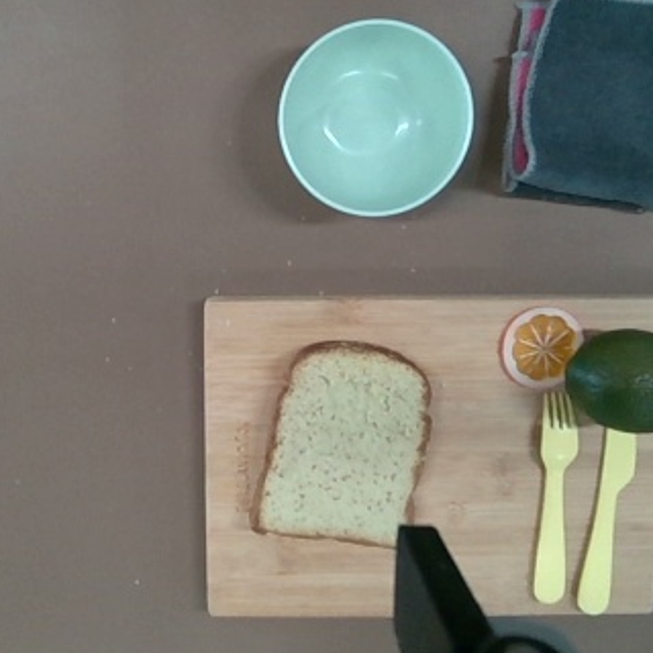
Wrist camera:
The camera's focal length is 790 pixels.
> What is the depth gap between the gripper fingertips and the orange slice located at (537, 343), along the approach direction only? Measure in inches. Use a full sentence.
The fingertips would draw even with the orange slice located at (537, 343) after a forward move of 14.7 in.
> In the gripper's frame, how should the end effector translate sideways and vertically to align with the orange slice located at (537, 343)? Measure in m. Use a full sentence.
In the gripper's own frame, pointing the fingers straight at the orange slice located at (537, 343) calls for a shift of 0.230 m right and 0.044 m down.
